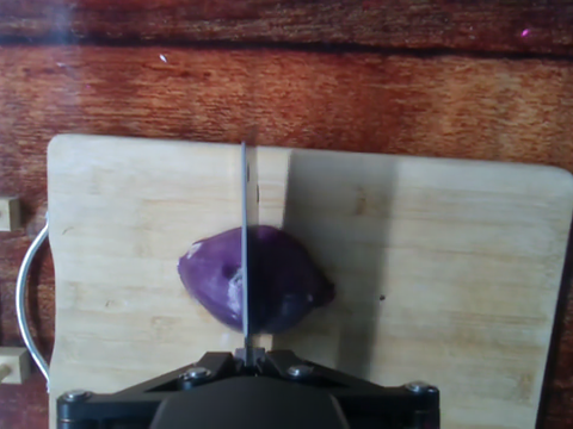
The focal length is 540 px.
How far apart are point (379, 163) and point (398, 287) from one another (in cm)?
8.2

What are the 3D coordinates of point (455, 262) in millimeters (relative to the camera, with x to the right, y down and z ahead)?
(108, 31, 354)

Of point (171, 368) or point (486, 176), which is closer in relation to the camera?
point (486, 176)

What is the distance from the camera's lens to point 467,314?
361 millimetres

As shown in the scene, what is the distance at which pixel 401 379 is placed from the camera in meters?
0.370

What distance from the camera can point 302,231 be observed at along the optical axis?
0.351 metres

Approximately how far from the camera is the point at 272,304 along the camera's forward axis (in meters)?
0.323

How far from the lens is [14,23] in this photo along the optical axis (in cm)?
34.1

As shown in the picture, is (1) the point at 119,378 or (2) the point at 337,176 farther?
(1) the point at 119,378

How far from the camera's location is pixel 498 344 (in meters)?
0.365

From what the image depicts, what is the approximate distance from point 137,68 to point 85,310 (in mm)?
166

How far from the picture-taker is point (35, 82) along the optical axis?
1.143 feet

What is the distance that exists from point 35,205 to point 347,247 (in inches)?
8.45

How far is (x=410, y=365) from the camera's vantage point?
0.368 meters

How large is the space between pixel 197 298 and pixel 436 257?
0.511ft

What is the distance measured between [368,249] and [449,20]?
0.499 ft

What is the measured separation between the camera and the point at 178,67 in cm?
34.7

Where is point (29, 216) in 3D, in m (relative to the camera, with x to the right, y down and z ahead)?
(-0.178, 0.001, 0.365)

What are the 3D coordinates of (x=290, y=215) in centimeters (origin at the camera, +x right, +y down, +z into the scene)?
(0.3, 0.0, 34.9)

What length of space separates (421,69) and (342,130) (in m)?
0.062
